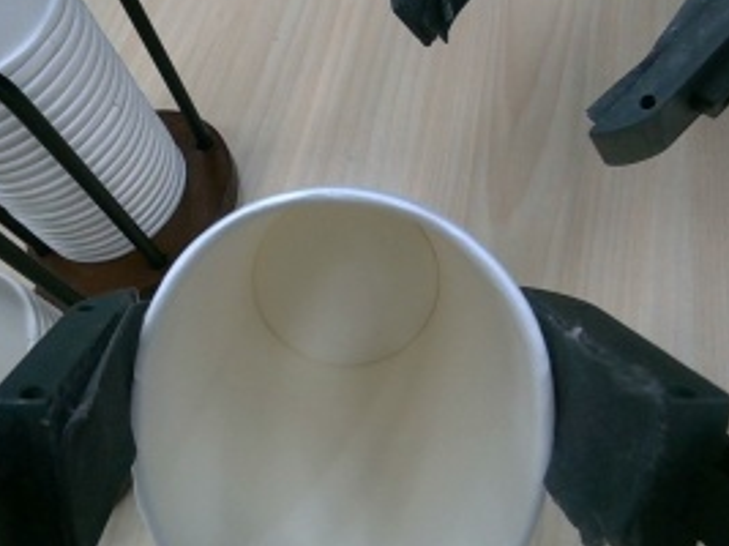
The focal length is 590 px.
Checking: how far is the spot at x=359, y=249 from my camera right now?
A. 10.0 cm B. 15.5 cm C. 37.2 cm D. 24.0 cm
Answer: B.
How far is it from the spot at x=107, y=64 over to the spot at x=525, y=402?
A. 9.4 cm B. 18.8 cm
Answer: B.
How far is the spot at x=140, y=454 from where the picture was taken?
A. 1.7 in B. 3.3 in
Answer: B.
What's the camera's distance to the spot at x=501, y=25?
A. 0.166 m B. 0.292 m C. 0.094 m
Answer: B.
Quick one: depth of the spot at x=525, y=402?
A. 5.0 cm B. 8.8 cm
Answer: B.
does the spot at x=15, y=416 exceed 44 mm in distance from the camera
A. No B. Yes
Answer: B.
